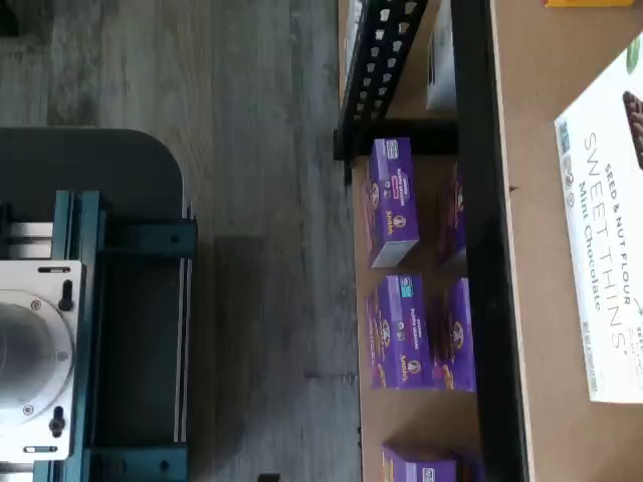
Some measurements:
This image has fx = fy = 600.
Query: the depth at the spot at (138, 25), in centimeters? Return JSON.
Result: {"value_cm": 90.9}
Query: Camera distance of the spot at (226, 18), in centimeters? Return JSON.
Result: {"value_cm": 91.7}
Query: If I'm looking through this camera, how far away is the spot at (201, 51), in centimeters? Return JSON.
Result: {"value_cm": 90.5}
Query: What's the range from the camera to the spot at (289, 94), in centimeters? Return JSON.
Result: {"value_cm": 89.7}
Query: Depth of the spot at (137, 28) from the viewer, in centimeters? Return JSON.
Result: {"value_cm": 90.8}
